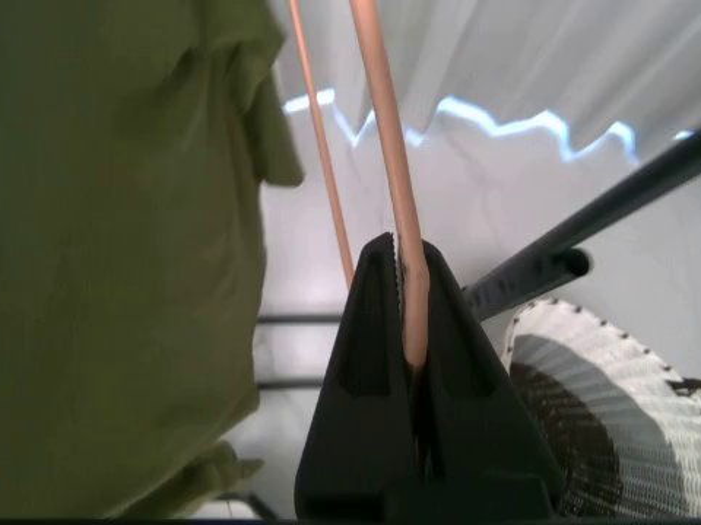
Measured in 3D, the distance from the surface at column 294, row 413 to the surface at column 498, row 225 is 66.9 cm.
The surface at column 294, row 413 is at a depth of 104.6 cm.
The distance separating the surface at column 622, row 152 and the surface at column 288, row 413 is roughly 114.8 cm.
